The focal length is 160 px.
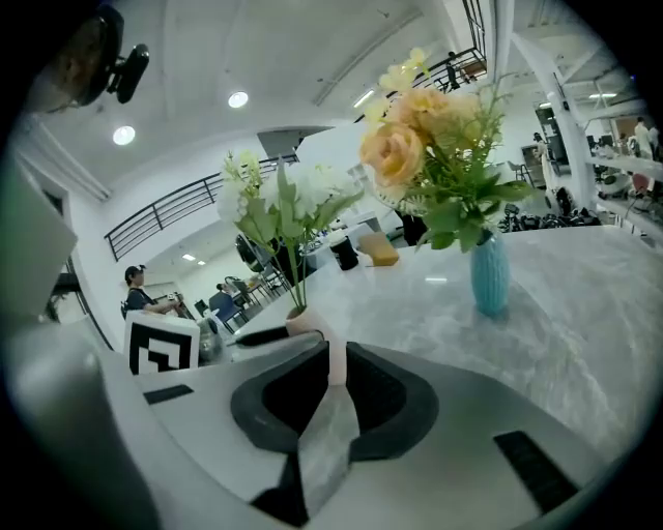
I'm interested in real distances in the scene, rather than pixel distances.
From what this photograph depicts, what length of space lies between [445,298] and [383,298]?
0.443 ft

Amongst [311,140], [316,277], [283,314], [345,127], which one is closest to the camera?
[283,314]

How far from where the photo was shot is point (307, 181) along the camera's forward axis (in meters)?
0.123

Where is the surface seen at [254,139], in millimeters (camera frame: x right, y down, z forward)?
(-2638, -4168, 3912)

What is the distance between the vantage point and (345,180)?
5.95 inches

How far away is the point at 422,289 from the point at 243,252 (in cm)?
149.3

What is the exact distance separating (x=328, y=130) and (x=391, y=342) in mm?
4831

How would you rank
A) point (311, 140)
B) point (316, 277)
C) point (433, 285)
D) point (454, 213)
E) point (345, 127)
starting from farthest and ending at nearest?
point (311, 140), point (345, 127), point (316, 277), point (433, 285), point (454, 213)

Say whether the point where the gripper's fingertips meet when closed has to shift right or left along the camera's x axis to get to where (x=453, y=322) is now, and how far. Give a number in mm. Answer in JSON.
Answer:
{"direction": "right", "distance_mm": 188}

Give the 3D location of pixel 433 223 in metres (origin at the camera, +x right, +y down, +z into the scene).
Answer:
(0.080, -0.036, 0.114)

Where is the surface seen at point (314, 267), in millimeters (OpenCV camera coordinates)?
(-195, 5, 1438)

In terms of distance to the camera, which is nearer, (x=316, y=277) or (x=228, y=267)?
(x=316, y=277)

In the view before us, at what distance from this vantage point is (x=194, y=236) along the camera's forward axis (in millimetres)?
3200

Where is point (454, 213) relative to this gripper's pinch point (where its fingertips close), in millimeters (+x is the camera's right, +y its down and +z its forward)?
(105, -97, 1)

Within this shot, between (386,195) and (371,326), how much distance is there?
0.244m

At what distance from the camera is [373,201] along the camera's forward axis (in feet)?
11.629

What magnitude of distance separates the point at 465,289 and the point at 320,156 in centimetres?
480.8

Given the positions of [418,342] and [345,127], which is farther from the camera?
[345,127]

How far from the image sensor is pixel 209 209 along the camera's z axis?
3285 millimetres

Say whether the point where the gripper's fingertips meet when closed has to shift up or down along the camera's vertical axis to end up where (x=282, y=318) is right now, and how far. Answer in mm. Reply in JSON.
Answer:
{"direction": "down", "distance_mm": 121}

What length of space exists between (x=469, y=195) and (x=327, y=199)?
0.412 feet

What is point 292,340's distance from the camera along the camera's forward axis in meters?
0.154

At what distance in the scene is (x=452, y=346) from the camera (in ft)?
0.557

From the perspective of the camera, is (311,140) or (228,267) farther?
(228,267)

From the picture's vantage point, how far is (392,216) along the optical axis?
3.524 m

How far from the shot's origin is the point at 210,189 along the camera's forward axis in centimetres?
328.3

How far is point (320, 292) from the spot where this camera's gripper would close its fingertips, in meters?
0.453
